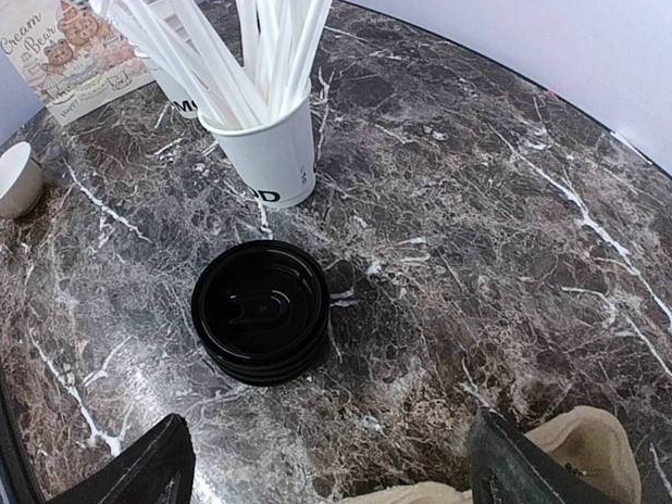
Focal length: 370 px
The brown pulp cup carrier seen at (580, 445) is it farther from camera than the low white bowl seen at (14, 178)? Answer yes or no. no
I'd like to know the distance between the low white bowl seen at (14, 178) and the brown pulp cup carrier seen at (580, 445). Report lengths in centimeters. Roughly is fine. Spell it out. sixty-three centimetres
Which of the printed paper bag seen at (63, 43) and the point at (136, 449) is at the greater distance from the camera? the printed paper bag seen at (63, 43)
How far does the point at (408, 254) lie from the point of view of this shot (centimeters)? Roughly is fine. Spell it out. thirty centimetres
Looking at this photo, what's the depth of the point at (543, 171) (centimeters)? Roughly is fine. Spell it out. thirty-three centimetres
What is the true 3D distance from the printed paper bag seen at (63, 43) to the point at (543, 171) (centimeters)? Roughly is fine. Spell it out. sixty-four centimetres
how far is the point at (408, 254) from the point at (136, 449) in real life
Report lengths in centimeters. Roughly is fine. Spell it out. twenty-six centimetres
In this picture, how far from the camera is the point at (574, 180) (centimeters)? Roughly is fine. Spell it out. thirty-two centimetres
